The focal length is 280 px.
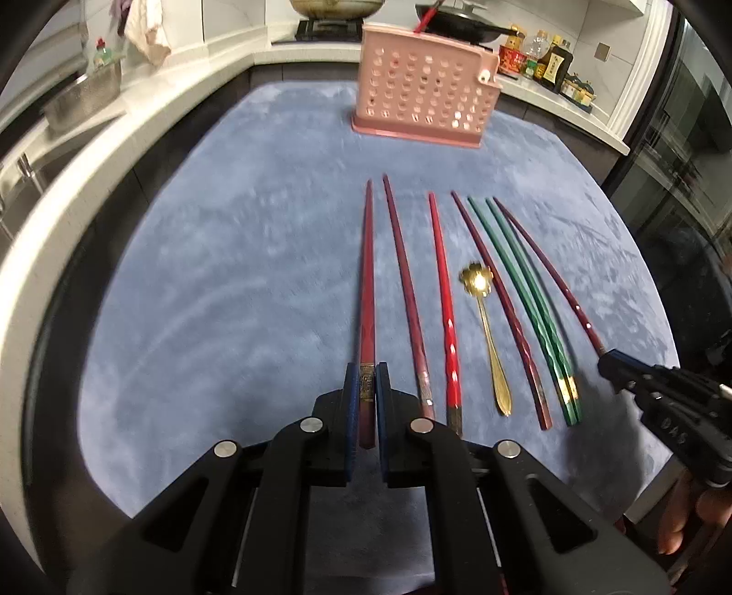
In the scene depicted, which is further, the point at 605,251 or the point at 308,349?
the point at 605,251

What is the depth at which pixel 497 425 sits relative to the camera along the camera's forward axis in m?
0.16

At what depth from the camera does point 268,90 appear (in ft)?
1.29

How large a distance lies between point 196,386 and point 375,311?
0.13 metres

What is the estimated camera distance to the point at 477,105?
282 mm

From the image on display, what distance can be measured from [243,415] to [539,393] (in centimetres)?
20.1

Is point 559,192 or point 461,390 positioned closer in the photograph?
point 461,390

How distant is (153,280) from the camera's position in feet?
0.61

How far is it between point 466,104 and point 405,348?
12.31 inches

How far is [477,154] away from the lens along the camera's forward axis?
1.093 ft

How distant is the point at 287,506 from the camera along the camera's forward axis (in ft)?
0.14

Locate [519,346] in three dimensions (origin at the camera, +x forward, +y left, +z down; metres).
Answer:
(0.190, -0.116, 0.037)

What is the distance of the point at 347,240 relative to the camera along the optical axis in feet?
0.73

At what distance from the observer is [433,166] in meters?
0.30

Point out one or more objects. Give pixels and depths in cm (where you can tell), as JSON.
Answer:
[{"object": "pink perforated holder", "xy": [425, 95], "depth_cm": 27.2}, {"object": "dark red chopstick", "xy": [367, 274], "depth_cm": 20.7}, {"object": "blue mat", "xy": [228, 284], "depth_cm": 19.2}, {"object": "white counter", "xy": [151, 119]}, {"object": "bright red chopstick", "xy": [447, 298], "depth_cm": 20.3}, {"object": "metal bowl", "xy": [82, 98]}]

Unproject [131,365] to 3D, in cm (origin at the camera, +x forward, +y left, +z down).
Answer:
(14.9, 17.4, 5.0)

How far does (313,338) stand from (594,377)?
9.49 inches

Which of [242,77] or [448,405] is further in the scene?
[242,77]
